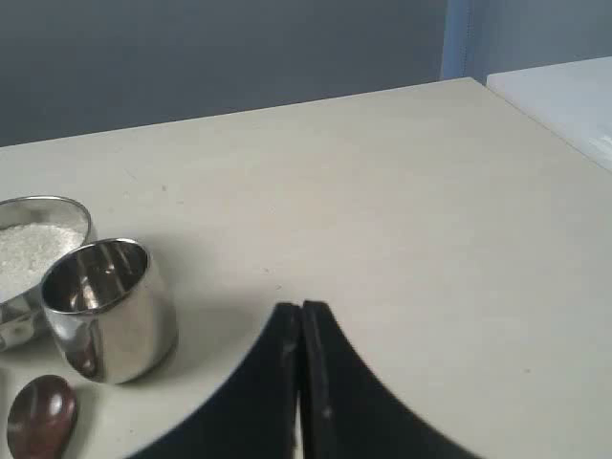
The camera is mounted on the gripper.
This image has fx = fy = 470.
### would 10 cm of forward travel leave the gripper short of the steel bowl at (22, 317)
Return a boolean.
True

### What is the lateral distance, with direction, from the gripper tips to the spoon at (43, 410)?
Left: 15.6 cm.

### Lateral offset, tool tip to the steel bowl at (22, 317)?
Left: 18.1 cm.

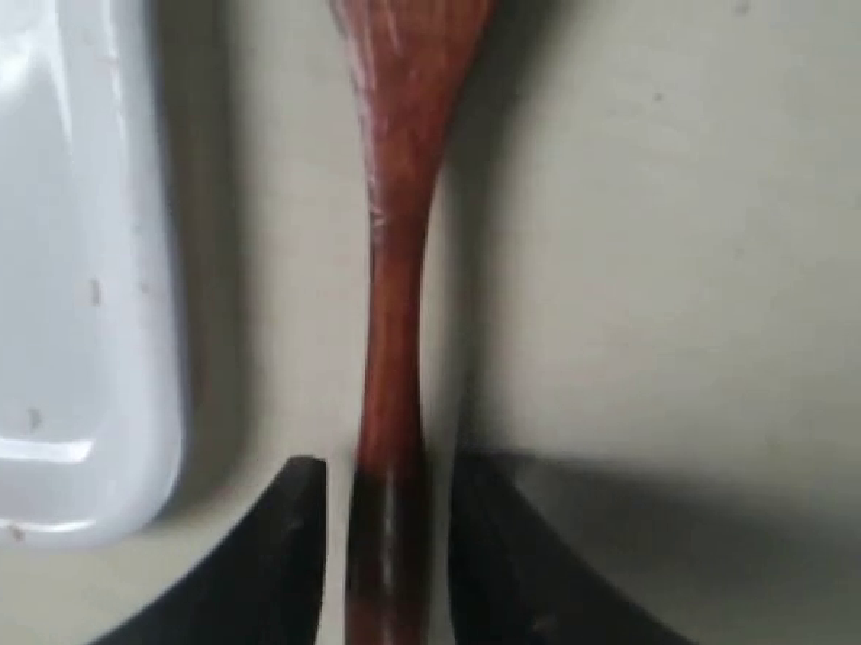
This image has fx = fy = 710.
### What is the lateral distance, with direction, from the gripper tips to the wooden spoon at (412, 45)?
Right: 0.3 cm.

